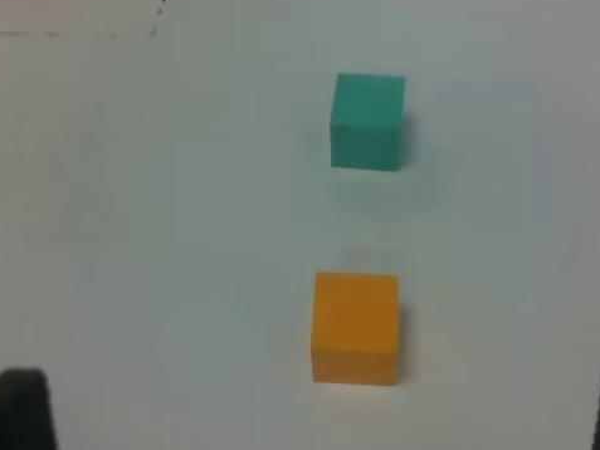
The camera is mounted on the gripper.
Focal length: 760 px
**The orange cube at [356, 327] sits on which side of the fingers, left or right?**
Right

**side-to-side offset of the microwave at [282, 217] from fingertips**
Not in view

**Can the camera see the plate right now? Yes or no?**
No

